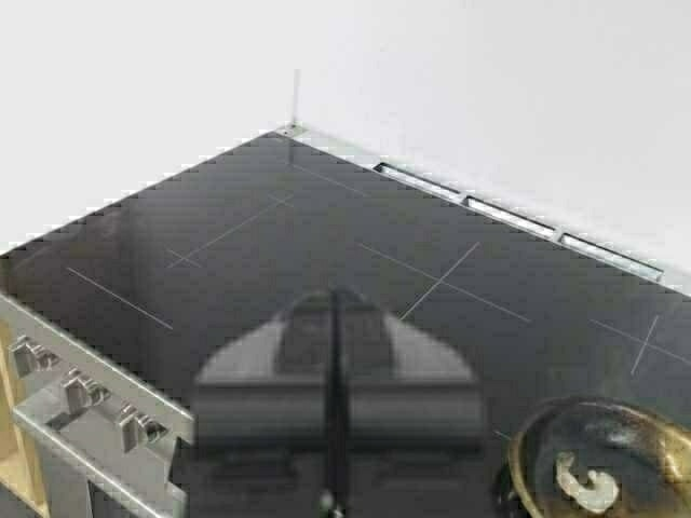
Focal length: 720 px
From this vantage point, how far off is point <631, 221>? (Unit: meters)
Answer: Approximately 1.014 meters.
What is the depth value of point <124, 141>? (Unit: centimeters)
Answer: Somewhere near 114.1 centimeters.
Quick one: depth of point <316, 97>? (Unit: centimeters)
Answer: 122.5 centimeters from the camera.
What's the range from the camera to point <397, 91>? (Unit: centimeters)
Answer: Depth: 113.1 centimeters.
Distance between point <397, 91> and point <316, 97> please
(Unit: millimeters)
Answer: Best guess: 162 millimeters.
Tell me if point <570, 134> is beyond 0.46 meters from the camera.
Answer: yes
